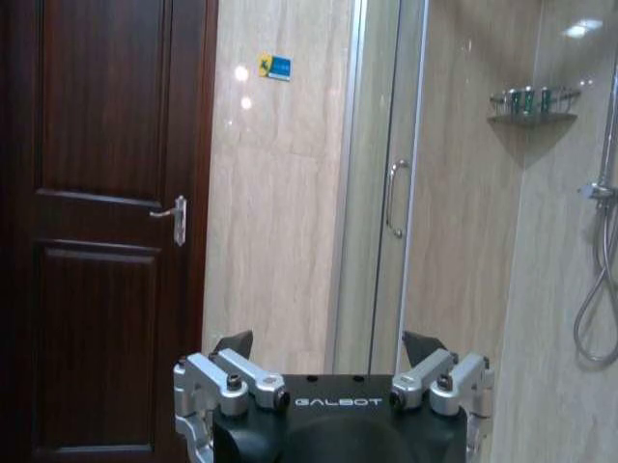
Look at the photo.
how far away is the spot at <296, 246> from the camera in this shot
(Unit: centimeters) 129
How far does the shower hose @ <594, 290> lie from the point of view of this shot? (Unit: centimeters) 113
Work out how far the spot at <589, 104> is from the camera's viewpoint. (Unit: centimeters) 116
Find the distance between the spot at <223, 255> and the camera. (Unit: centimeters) 124
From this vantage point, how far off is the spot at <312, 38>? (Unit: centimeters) 125
